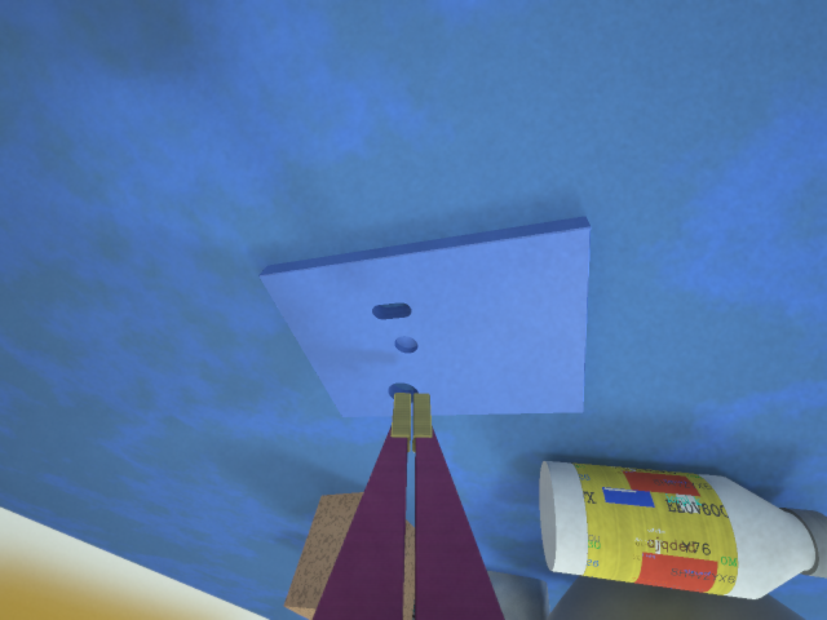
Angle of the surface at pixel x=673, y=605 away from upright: 39 degrees
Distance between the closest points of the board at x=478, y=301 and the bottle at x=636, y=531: 43 millimeters
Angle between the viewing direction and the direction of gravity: 40 degrees
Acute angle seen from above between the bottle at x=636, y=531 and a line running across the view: 6 degrees
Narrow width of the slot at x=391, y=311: 8 millimeters
